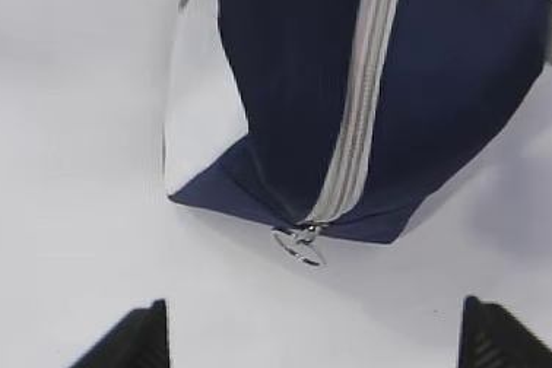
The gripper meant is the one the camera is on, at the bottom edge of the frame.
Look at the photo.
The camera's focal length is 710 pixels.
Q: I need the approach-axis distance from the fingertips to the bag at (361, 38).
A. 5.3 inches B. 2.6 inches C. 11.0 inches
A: A
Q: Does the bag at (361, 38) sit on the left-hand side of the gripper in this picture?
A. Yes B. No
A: B
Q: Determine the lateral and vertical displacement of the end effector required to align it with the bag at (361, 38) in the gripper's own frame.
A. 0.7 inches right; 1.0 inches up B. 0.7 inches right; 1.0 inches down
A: A
